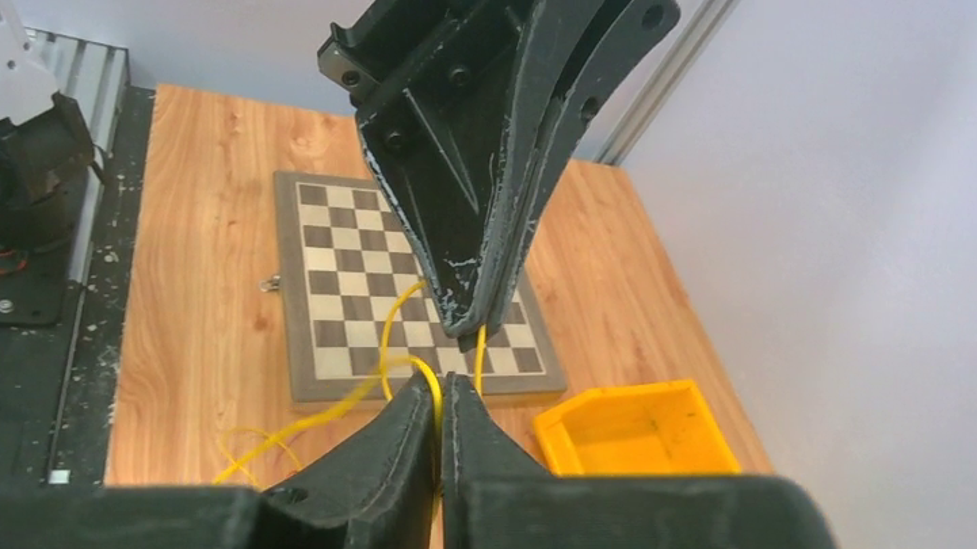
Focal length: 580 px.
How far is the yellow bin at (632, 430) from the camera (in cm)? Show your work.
True size ~ 18.7 cm
Edges: (535, 428), (716, 426)
Size in the image = sqrt((716 - 535)**2 + (428 - 426)**2) = 181 px
Distance from the camera = focal length * true size / size in the image = 580 * 18.7 / 181 = 59.9 cm
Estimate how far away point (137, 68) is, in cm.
72.4
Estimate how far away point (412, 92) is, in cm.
18.3
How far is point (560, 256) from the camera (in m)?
0.786
